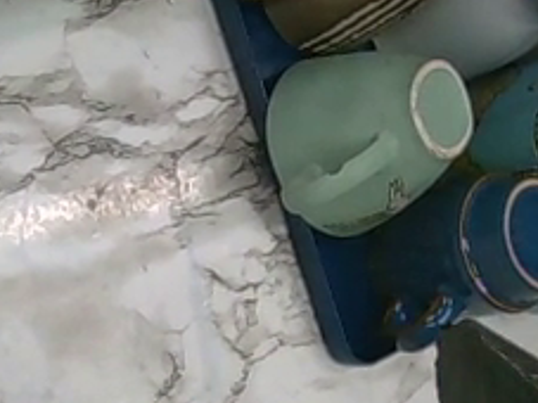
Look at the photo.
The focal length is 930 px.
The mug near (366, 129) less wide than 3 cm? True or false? false
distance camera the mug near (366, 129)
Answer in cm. 38.7
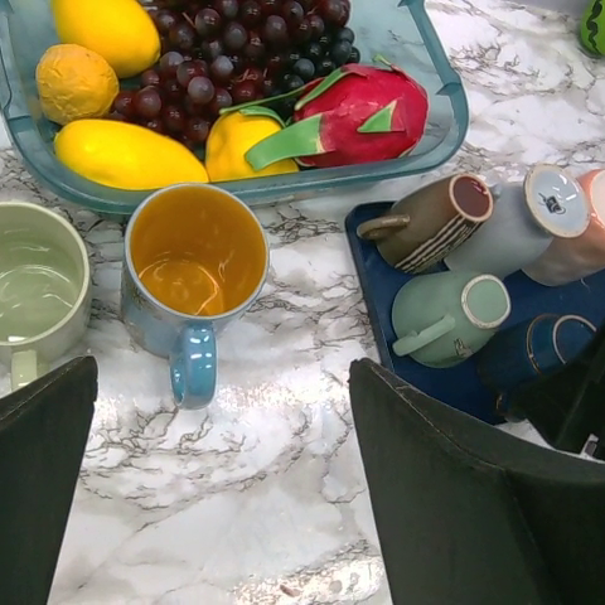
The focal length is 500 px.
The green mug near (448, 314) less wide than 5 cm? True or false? false
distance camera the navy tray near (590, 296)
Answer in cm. 50.1
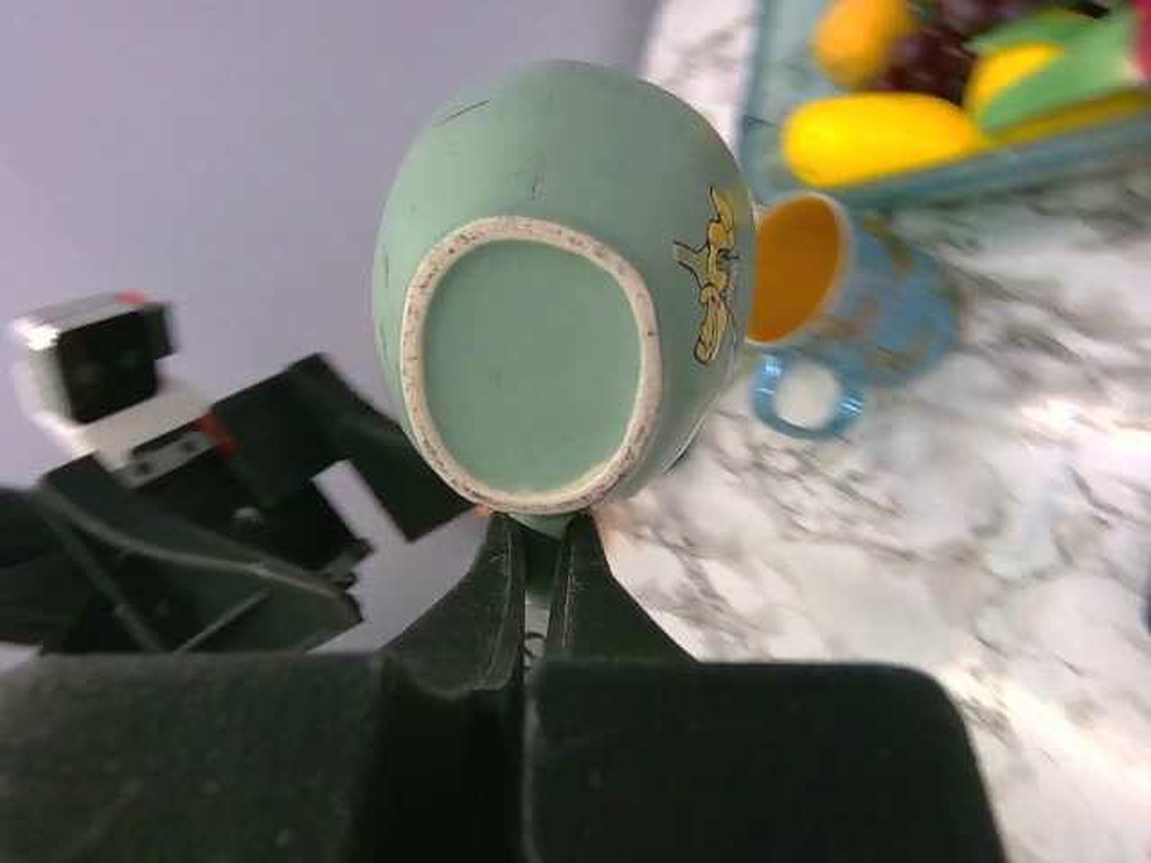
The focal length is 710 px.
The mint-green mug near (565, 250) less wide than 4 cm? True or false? false
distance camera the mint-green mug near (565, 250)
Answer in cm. 9.6
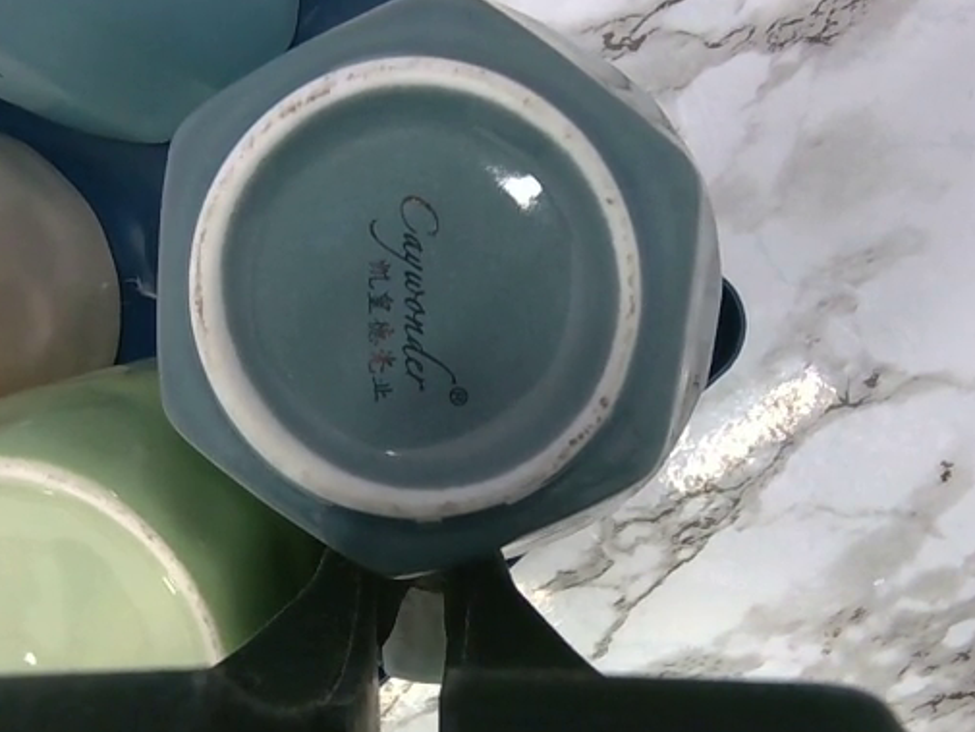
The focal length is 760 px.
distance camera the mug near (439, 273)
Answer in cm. 7.7
